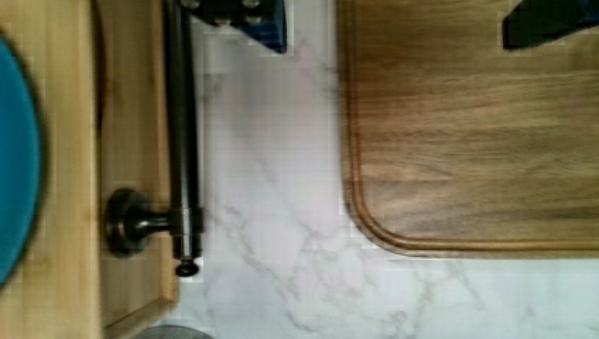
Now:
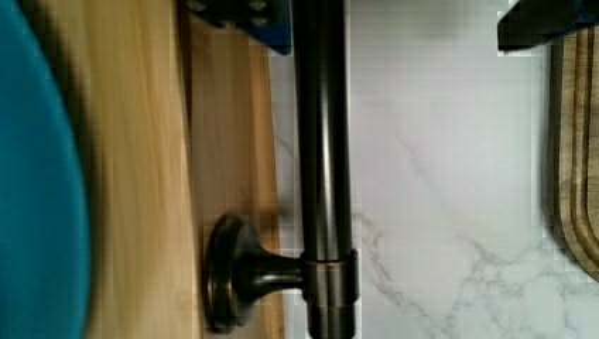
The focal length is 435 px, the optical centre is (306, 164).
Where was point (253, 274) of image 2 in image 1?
[136, 221]
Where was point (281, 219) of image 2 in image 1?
hidden
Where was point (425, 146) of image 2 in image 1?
[272, 161]
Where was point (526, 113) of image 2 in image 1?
[330, 139]
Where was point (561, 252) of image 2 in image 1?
[358, 228]
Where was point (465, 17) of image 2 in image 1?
[292, 82]
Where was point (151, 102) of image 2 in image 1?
[79, 110]
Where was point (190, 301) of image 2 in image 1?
[91, 216]
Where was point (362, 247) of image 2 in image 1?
[233, 231]
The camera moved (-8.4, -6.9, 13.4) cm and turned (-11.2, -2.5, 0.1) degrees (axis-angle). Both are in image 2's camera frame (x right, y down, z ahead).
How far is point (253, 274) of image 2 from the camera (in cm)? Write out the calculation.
In image 1: (136, 221)
Lens distortion: small
Corrected for the turn = (136, 221) rotated by (11.2, 2.5, -0.1) degrees = (159, 136)
Shift in y = 136 - 274 = -138 px
Pixels from centre = 136 - 164 = -28 px
Depth = (focal length × move down - pixels from centre × move ahead) / shift = (435 × (-6.9) - (-28) × 13.4) / (-138) = (-3001.5 - (-375.2)) / (-138) = -2626.3 / (-138) = 19.0 cm
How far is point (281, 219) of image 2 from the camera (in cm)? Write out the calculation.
In image 1: hidden, so can't triangulate
Estimated depth ≈ 27.6 cm
